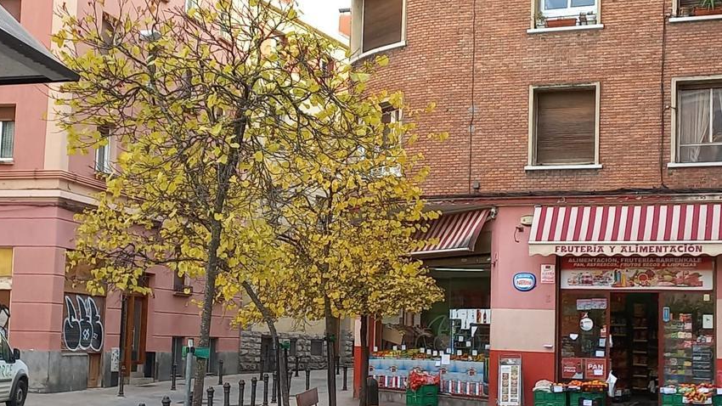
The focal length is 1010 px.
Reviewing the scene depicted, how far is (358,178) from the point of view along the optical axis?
12638 millimetres

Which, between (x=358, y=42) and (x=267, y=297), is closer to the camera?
(x=267, y=297)

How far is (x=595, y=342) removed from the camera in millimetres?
20833

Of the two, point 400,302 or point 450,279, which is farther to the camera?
point 450,279

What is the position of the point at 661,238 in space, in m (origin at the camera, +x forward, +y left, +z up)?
(19.84, -5.82, -0.69)

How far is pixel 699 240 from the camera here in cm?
1964

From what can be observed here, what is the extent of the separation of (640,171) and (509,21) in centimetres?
431

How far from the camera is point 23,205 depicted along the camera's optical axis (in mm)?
25387

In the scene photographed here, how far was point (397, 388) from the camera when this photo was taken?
2357 centimetres

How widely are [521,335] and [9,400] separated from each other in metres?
10.6

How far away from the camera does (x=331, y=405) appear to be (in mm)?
16081

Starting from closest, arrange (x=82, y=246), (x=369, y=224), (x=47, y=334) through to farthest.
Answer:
(x=82, y=246) → (x=369, y=224) → (x=47, y=334)

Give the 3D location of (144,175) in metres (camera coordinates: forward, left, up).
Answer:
(8.83, 1.90, 0.24)

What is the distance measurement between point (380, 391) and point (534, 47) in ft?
28.3

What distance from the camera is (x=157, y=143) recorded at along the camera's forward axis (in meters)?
8.49

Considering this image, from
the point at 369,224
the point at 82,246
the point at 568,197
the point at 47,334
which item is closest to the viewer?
the point at 82,246

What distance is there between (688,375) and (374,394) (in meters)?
6.25

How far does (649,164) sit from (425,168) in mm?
6140

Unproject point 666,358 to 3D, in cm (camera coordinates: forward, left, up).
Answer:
(2036, -609, -311)

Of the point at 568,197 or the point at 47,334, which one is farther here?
the point at 47,334

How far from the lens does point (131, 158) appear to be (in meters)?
8.41

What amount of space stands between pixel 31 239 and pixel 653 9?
1567cm

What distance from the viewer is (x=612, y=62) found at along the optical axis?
21.4 metres
